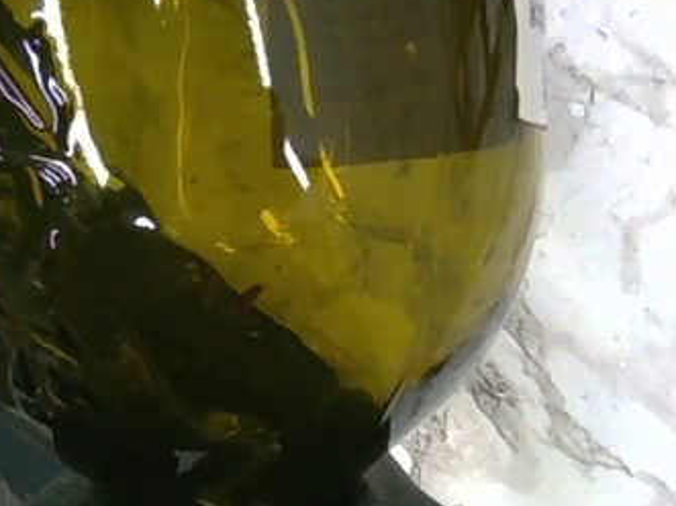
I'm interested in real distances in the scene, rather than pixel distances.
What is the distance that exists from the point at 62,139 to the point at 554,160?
261 millimetres

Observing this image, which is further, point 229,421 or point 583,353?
point 583,353

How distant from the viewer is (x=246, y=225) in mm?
92

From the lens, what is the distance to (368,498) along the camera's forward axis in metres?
0.104

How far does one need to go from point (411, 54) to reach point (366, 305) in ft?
0.087

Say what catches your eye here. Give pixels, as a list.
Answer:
- olive-green glass wine bottle (225,131)

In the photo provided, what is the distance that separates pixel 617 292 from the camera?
0.327 meters

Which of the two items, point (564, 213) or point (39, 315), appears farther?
point (564, 213)

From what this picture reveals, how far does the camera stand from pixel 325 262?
9.4 cm

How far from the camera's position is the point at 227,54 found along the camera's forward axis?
8.8 centimetres

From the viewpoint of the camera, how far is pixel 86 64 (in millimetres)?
90

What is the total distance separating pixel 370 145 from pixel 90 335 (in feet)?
0.120

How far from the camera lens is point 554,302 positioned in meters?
0.331

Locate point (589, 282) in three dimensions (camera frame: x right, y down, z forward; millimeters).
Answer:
(90, 11, 329)

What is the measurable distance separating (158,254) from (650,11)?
274 mm

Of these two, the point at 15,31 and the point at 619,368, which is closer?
the point at 15,31

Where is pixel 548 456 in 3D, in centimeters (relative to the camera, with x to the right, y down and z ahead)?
(7.8, 7.6, 33.3)

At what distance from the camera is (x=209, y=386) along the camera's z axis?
0.318 feet
